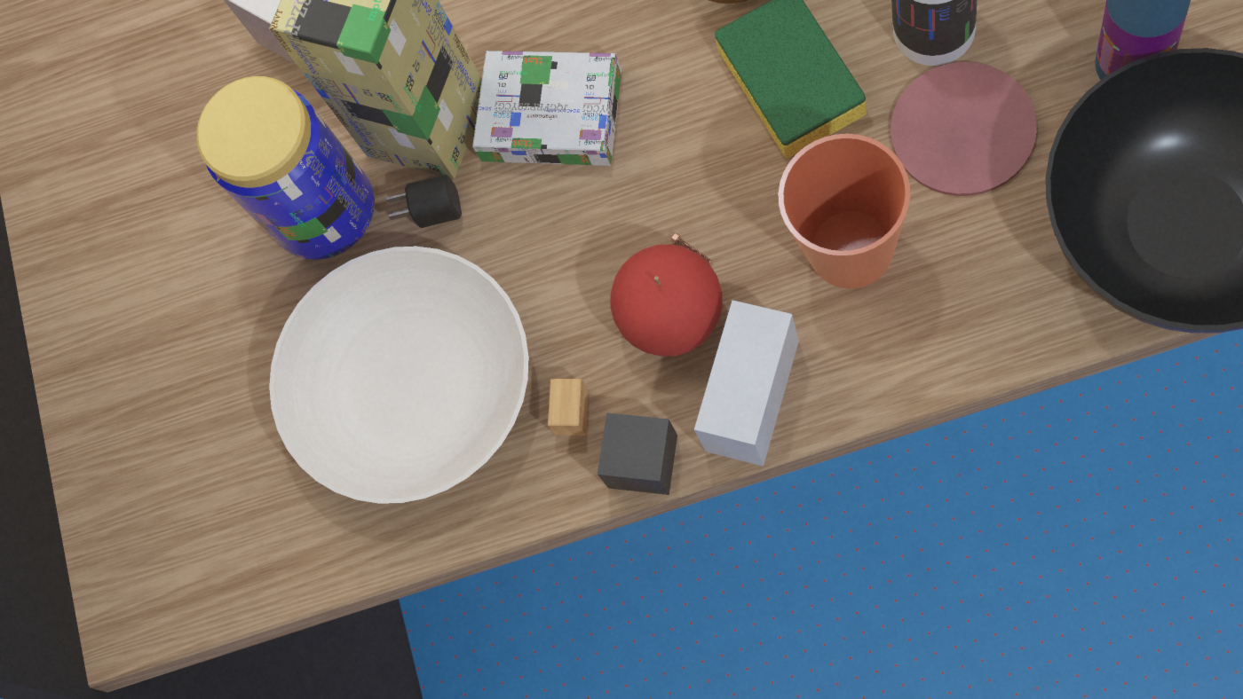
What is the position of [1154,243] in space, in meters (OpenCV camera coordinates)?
(0.337, -0.067, 1.113)

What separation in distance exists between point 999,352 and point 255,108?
0.491m

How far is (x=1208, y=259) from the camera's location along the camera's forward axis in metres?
1.104

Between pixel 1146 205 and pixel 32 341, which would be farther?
pixel 32 341

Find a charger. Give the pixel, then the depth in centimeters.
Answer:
[429, 201], 117.6 centimeters

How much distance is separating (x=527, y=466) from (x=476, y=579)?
91.6cm

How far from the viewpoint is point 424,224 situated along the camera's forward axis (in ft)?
3.917

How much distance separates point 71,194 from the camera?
1.261 metres

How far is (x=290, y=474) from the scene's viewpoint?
3.838ft

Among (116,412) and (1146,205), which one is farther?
(116,412)

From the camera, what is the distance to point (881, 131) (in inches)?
46.10

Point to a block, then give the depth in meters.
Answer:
(637, 453), 1.092 meters

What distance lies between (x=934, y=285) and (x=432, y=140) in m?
0.341

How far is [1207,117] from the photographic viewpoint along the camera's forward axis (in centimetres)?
111.5

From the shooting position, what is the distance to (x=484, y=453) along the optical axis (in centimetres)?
112.1

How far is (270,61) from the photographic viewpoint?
126.6 centimetres

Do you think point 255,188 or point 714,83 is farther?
point 714,83

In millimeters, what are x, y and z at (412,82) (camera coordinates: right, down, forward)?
(-131, -167, 1101)

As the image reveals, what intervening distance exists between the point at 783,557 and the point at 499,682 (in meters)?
0.352
